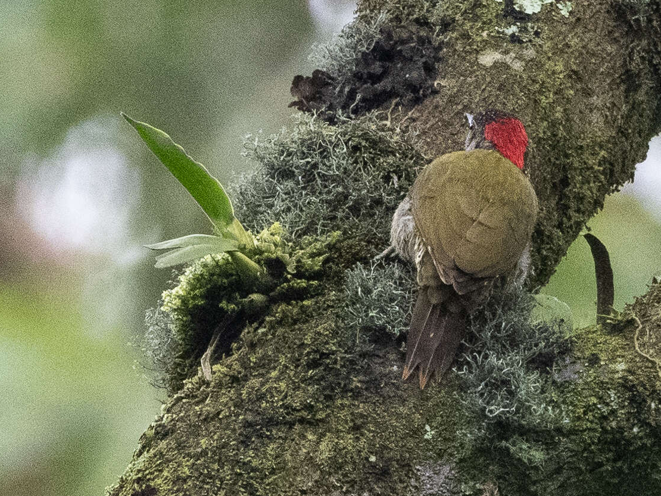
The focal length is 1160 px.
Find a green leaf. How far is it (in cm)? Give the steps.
Pixel: (194, 181)
Opposite edges: (124, 113), (252, 245)
Size in the image = sqrt((252 - 124)**2 + (245 - 113)**2) = 184 px
Physical size ~ 10.1 cm
Depth = focal length * physical size / size in the image = 1160 * 10.1 / 184 = 63.7 cm
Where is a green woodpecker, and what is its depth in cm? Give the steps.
Pixel: (464, 234)
Opposite edges: (421, 387), (502, 112)
Size in the image = sqrt((502 - 421)**2 + (387 - 112)**2) = 287 px
Physical size ~ 17.1 cm
Depth = focal length * physical size / size in the image = 1160 * 17.1 / 287 = 69.1 cm
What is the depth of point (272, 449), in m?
0.59
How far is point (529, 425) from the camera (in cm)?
58.9
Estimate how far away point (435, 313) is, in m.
0.64
